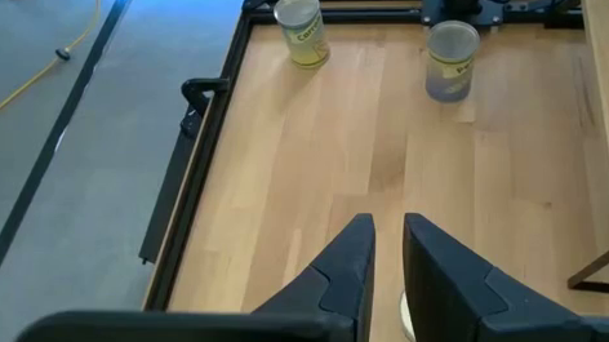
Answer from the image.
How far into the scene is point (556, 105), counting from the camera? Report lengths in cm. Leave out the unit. 55.9
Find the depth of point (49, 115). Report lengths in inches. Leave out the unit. 77.6
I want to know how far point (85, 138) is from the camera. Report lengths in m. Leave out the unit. 1.854
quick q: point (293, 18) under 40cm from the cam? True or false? False.
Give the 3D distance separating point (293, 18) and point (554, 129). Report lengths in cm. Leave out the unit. 40.2
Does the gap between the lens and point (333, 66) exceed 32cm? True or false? True.
